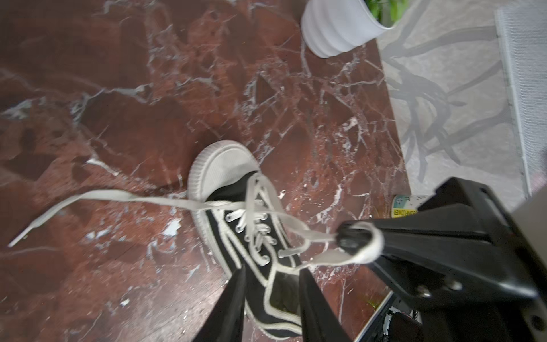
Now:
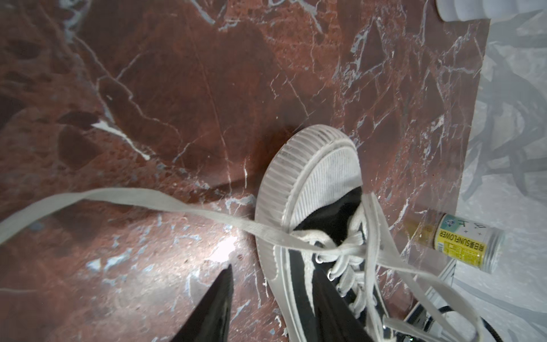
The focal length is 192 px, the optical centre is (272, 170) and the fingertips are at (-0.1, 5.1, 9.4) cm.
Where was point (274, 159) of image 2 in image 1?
[192, 164]
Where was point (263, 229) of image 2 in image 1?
[186, 203]
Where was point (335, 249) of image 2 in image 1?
[238, 210]
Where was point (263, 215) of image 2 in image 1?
[189, 198]
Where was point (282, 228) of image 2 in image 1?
[198, 201]
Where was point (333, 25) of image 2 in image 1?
[226, 84]
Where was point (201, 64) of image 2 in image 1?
[142, 123]
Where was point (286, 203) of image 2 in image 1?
[197, 186]
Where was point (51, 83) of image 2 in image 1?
[67, 145]
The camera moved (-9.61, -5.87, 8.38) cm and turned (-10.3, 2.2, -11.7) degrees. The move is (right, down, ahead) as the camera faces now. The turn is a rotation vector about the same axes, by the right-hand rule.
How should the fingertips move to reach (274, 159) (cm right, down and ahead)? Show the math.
In image 1: (192, 164)
Lens distortion: small
Without the rotation = (192, 164) rotated by (10.3, -2.2, 11.7) degrees = (187, 111)
Shift in x = 187 - 274 = -87 px
Pixels from centre = 187 - 272 = -85 px
Depth = (focal length · move right - pixels from centre · move ahead) / shift = (192 · (-9.61) - (-85) · 8.38) / (-87) = (-1845.12 - (-712.3)) / (-87) = -1132.82 / (-87) = 13.0 cm
Right of the camera = (x - centre x) · depth / focal length = (274 - 272) · 13.0 / 192 = 0.1 cm
Down from the camera = (y - centre y) · depth / focal length = (159 - 170) · 13.0 / 192 = -0.7 cm
From the fingertips = (right, down, depth) - fingertips = (0.1, -0.7, 13.0) - (-0.1, 5.1, 9.4) = (0.2, -5.8, 3.6) cm
Would closing now pinch that exact spot? no
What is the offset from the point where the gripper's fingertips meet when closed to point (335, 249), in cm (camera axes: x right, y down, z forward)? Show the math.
In image 1: (238, 210)
Lens distortion: small
Without the rotation = (238, 210) rotated by (10.3, -2.2, 11.7) degrees = (227, 167)
Shift in x = 227 - 335 = -108 px
Pixels from centre = 227 - 272 = -45 px
Depth = (focal length · move right - pixels from centre · move ahead) / shift = (192 · (-9.61) - (-45) · 8.38) / (-108) = (-1845.12 - (-377.1)) / (-108) = -1468.02 / (-108) = 13.6 cm
Right of the camera ≈ 4.5 cm
Down from the camera ≈ 5.3 cm
From the fingertips = (right, down, depth) - fingertips = (4.5, 5.3, 13.6) - (-0.1, 5.1, 9.4) = (4.6, 0.2, 4.2) cm
Would closing now pinch that exact spot? no
